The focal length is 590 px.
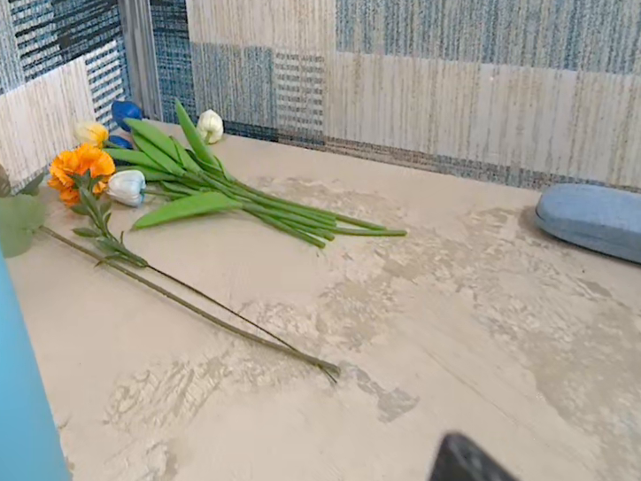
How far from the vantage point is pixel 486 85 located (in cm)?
71.1

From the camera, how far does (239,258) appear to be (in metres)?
0.575

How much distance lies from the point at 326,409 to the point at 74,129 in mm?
523

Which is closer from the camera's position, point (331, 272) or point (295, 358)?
point (295, 358)

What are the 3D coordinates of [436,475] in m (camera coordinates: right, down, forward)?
(0.016, 0.034, 0.115)

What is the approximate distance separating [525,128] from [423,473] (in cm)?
41.9

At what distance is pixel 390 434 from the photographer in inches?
17.15

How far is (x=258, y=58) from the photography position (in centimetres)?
79.4

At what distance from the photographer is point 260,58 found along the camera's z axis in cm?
79.3

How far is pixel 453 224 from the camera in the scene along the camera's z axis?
63.4 cm

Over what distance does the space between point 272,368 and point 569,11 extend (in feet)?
1.438

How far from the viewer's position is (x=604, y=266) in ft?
1.931

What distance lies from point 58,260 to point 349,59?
16.38 inches

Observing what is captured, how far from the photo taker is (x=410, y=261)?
1.914 feet

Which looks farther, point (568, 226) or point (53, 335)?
point (568, 226)

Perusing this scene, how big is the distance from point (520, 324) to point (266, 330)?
187 mm

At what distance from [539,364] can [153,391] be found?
0.269 metres

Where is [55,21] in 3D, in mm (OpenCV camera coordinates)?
(-339, -263, 691)

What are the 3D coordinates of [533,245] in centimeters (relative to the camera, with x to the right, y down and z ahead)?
(17.3, -0.3, 61.0)

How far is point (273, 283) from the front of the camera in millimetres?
550
